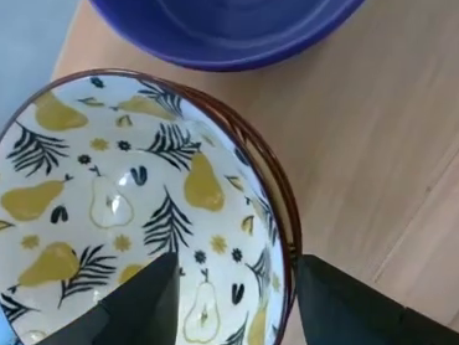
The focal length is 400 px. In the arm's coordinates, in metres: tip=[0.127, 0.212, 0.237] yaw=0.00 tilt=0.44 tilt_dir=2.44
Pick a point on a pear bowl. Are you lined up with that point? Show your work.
Pear bowl: pixel (124, 215)
Spot straight below the gripper: (294, 231)
Offset right in the image: about -0.064 m
Offset up in the image: about 0.011 m
Image right, in the arm's axes = (cos(yaw), sin(yaw)) = (cos(0.00), sin(0.00)) = (1.000, 0.000)
Image up, in the arm's axes = (-sin(yaw), cos(yaw)) = (0.000, 1.000)
Move = offset right * image right + offset up * image up = -0.064 * (1.000, 0.000) + 0.011 * (0.000, 1.000) = (-0.064, 0.011) m
Goal = tip + move = (0.127, 0.212) + (-0.064, 0.011) = (0.063, 0.223) m
Length of the move = sqrt((-0.064)^2 + 0.011^2) = 0.065 m
Lined up (within 0.02 m)? 0.065 >= 0.02, so no
